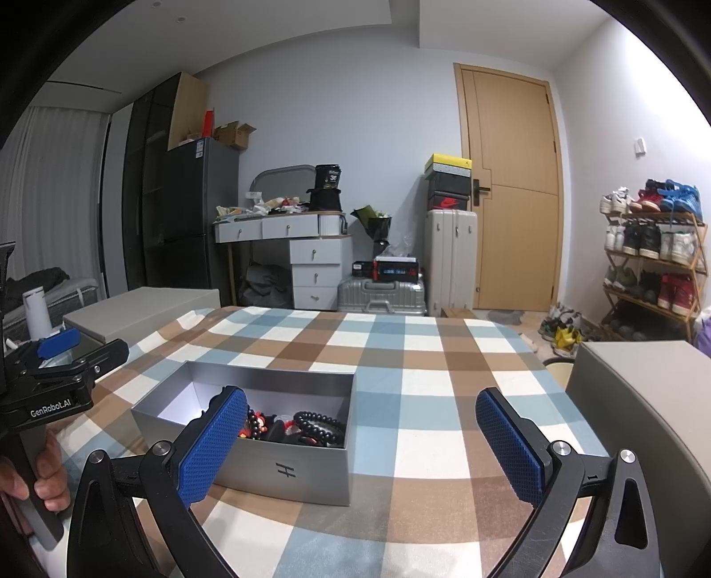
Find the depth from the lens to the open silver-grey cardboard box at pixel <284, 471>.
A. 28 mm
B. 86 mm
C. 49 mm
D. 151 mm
D
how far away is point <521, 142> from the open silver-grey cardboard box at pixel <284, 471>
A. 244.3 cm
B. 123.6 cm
A
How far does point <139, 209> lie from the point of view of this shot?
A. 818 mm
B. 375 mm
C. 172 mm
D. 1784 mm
D
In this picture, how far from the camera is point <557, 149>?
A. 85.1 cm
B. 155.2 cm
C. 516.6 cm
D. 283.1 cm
B
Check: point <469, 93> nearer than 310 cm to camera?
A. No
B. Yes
B
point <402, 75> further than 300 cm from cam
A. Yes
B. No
B
